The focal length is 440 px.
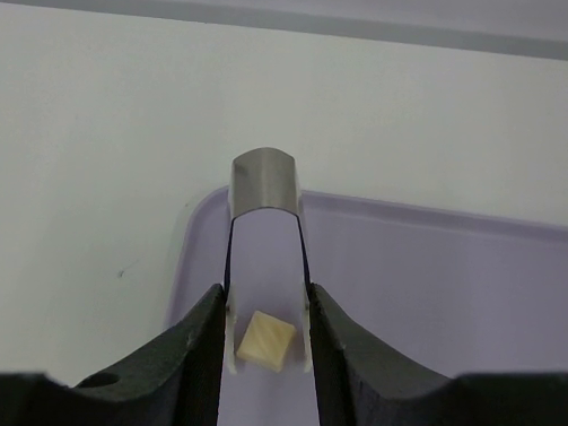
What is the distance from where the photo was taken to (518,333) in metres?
0.251

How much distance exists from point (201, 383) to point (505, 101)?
12.45 inches

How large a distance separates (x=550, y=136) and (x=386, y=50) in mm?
132

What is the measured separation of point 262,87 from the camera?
1.063ft

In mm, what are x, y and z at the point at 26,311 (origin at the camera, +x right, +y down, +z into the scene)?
(-150, 57, 249)

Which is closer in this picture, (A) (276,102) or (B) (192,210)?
(B) (192,210)

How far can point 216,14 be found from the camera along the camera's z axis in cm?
36.3

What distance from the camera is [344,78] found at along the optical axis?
33.0 centimetres

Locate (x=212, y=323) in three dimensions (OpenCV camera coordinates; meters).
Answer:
(-0.018, 0.028, 0.112)

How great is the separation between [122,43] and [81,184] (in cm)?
12.3

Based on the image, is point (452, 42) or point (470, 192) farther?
point (452, 42)

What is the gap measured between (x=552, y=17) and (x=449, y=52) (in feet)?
0.284

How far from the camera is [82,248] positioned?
0.267 meters

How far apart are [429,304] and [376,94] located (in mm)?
156

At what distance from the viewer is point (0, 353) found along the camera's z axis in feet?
0.781

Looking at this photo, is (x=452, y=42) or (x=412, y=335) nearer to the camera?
(x=412, y=335)

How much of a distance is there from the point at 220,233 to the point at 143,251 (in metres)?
0.048

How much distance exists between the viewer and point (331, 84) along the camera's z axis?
328 mm

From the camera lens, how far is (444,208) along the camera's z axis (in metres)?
0.287

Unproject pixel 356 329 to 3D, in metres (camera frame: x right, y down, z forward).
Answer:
(0.018, 0.028, 0.106)

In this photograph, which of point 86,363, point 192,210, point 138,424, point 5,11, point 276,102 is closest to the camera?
point 138,424

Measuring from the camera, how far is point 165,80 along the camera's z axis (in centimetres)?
32.4

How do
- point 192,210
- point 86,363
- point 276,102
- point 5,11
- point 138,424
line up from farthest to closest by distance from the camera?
point 5,11
point 276,102
point 192,210
point 86,363
point 138,424
